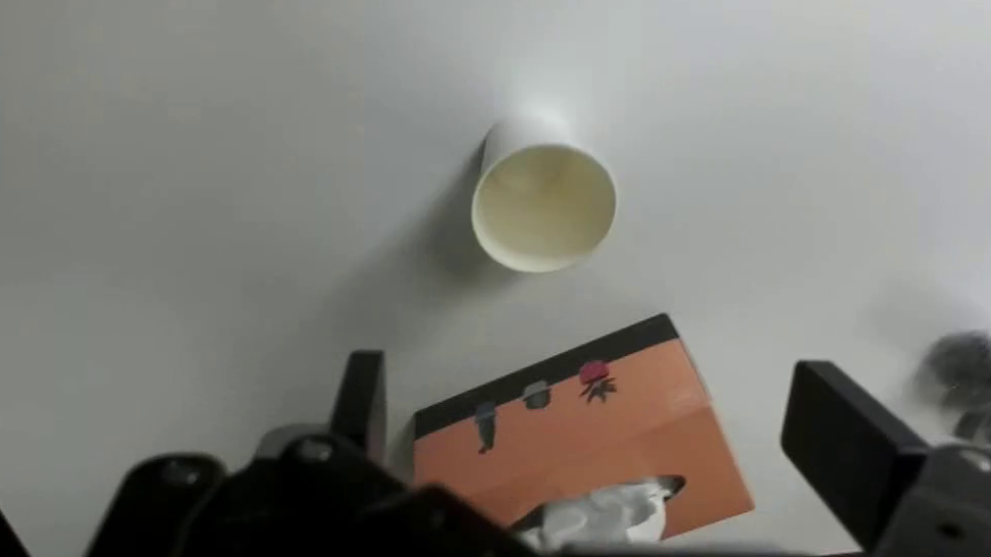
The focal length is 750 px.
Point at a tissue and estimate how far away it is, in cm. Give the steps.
Pixel: (603, 516)
Endpoints: (523, 521), (664, 508)
Size in pixels = √((664 − 523)² + (521 − 508)²) = 142 px
True size ≈ 10.7 cm
Depth = focal length × true size ÷ size in pixels = 750 × 10.7 ÷ 142 = 56.5 cm
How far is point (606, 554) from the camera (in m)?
0.10
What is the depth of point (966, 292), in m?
0.62
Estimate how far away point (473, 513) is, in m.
0.09
